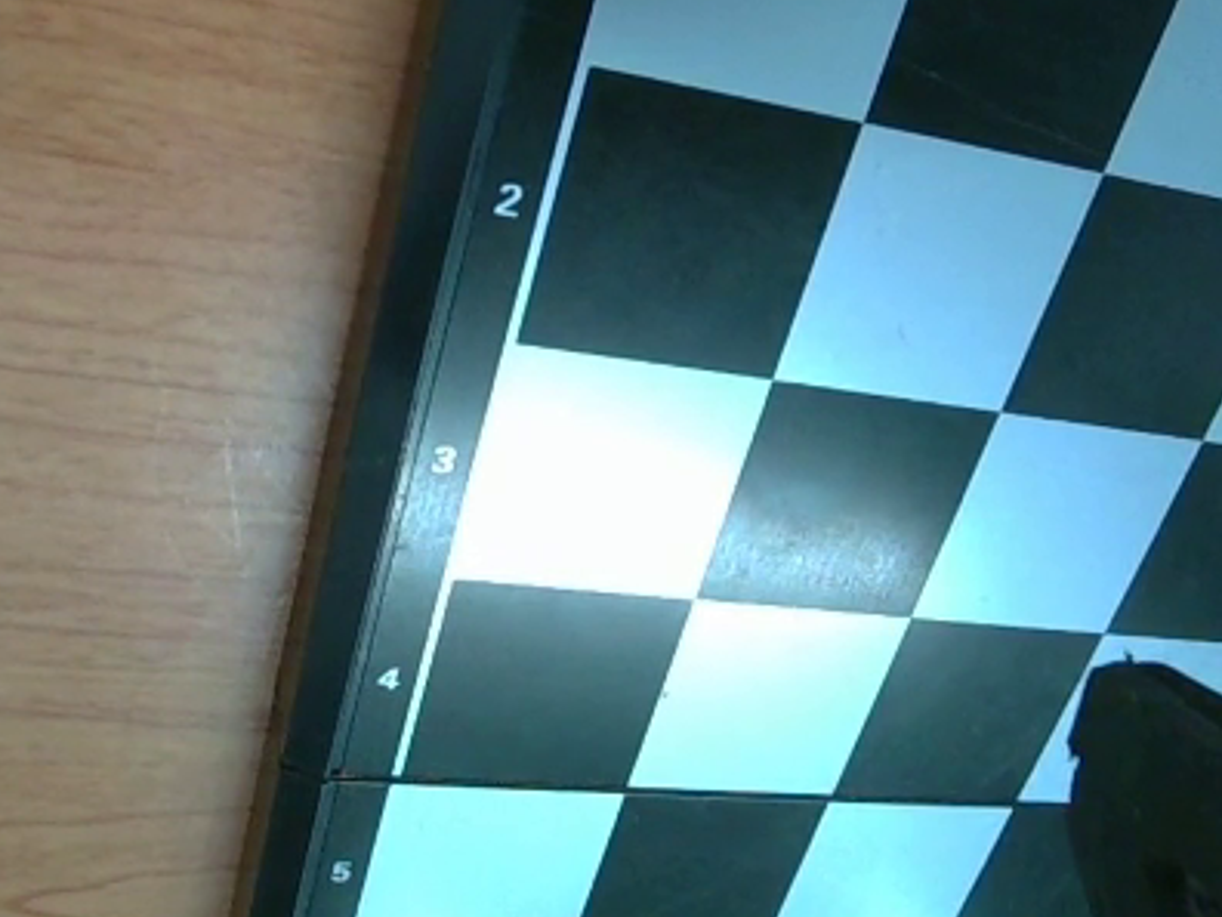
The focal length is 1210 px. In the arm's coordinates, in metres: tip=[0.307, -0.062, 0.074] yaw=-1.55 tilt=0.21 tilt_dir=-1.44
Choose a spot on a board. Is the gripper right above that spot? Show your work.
Board: pixel (945, 288)
Going straight down, the gripper lands at: (430, 447)
Gap right in the image ≈ 0.061 m
Gap up in the image ≈ 0.014 m
Image right, in the arm's axes = (cos(yaw), sin(yaw)) = (cos(-1.55), sin(-1.55)) = (0.021, -1.000)
Image up, in the arm's axes = (-sin(yaw), cos(yaw)) = (1.000, 0.021)
Move = gap right × image right + gap up × image up = 0.061 × (0.021, -1.000) + 0.014 × (1.000, 0.021) = (0.015, -0.061) m
New position = tip + move = (0.307, -0.062) + (0.015, -0.061) = (0.322, -0.123) m
Length of the move = √(0.015² + (-0.061)²) = 0.063 m
Lined up (within 0.02 m)? 0.063 ≥ 0.02, so no
